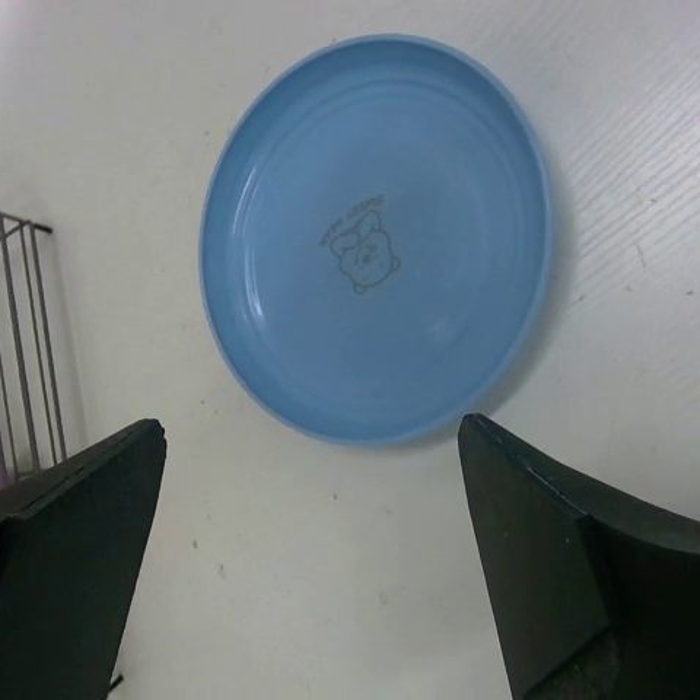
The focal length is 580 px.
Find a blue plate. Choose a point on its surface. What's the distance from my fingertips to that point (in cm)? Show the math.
Where the fingertips would meet: pixel (310, 428), depth ≈ 14.9 cm
Blue plate: pixel (378, 222), depth ≈ 29.8 cm
Ahead = object depth − fingertip depth = 29.8 − 14.9 = 14.9 cm
Right of the fingertips ≈ 3.0 cm
Down from the fingertips ≈ -8.7 cm
Total distance = √(ahead² + right² + down²) = √(14.9² + 3.0² + (-8.7)²) = 17.5 cm
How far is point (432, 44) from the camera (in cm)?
25.8
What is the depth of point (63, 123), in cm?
44.3
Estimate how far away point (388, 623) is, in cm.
31.0
